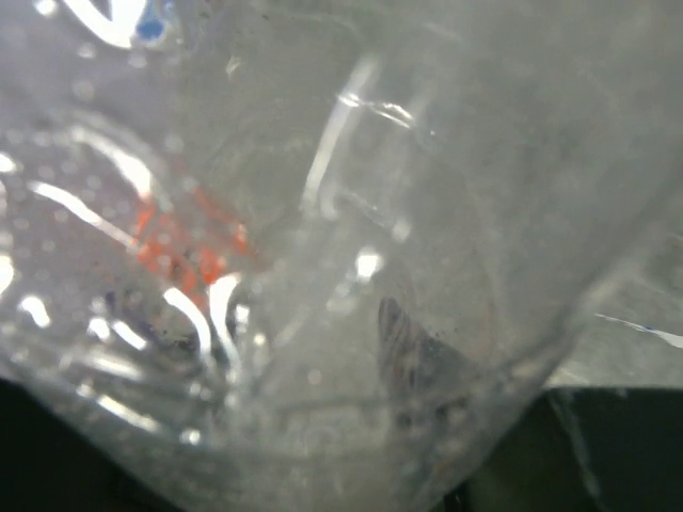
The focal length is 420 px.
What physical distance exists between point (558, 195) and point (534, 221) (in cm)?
2.2

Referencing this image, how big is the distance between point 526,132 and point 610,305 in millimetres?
124

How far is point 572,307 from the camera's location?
25.6cm

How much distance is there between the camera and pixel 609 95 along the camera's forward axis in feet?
0.832

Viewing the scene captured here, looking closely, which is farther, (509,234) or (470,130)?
(470,130)

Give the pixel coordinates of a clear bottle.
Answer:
(319, 268)

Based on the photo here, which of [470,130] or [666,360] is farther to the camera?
[470,130]

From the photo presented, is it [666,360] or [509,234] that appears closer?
[666,360]

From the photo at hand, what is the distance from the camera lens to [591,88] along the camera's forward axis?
26.0 centimetres

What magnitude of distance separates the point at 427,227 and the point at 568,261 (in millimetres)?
90

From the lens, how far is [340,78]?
0.353 metres

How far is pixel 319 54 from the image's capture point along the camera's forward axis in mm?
374

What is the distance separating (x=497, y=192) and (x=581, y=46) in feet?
0.339

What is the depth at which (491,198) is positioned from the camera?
11.42 inches

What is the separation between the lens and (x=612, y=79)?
0.830 ft

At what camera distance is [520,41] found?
28.6cm

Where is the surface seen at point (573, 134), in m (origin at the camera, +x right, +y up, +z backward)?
(0.149, 0.079, -0.265)

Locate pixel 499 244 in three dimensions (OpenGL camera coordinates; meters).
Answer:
(0.108, 0.009, -0.280)
